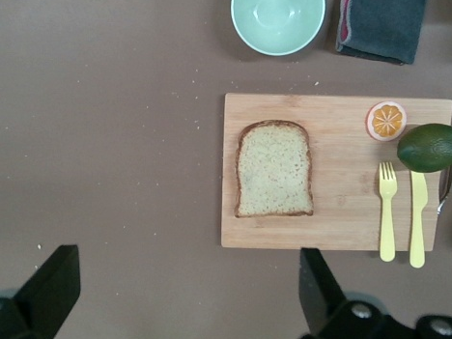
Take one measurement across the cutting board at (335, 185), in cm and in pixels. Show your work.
True size ~ 23.8 cm
Edge pixels: (334, 250), (338, 96)
Size in the image = sqrt((338 - 334)**2 + (250 - 96)**2) = 154 px
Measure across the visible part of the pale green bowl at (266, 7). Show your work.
True size ~ 11.9 cm
Edge pixels: (231, 7), (324, 7)
Size in the image = 324 - 231 = 93 px
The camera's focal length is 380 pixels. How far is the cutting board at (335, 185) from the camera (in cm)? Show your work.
Distance from the camera = focal length * true size / size in the image = 380 * 23.8 / 154 = 58.7 cm
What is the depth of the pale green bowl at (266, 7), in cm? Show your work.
Distance from the camera = focal length * true size / size in the image = 380 * 11.9 / 93 = 48.6 cm
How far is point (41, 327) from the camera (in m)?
0.12
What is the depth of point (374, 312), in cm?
10.3
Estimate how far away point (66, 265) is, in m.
0.14
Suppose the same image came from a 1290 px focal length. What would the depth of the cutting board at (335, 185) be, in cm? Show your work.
Distance from the camera = focal length * true size / size in the image = 1290 * 23.8 / 154 = 199.4 cm
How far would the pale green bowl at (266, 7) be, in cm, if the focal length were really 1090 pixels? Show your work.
Distance from the camera = focal length * true size / size in the image = 1090 * 11.9 / 93 = 139.5 cm
